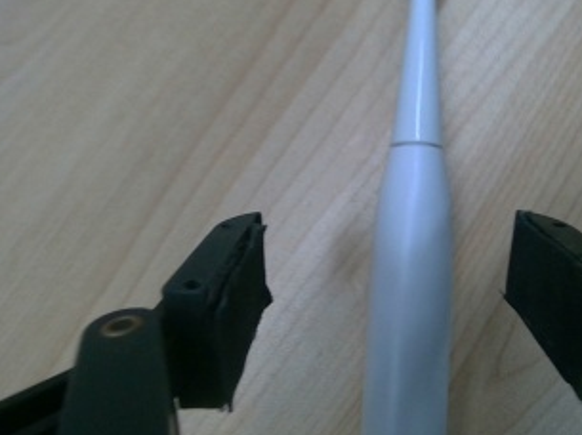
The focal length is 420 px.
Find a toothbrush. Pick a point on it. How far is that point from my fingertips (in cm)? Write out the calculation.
Where the fingertips would meet: at (379, 245), depth: about 11.4 cm
Toothbrush: at (413, 258), depth: about 11.8 cm
Ahead = object depth - fingertip depth = 11.8 - 11.4 = 0.4 cm
Right of the fingertips: about 1.0 cm
Down from the fingertips: about 0.4 cm
Total distance = sqrt(ahead^2 + right^2 + down^2) = sqrt(0.4^2 + 1.0^2 + 0.4^2) = 1.1 cm
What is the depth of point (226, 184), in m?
0.152
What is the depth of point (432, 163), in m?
0.119
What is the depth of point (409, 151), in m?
0.121
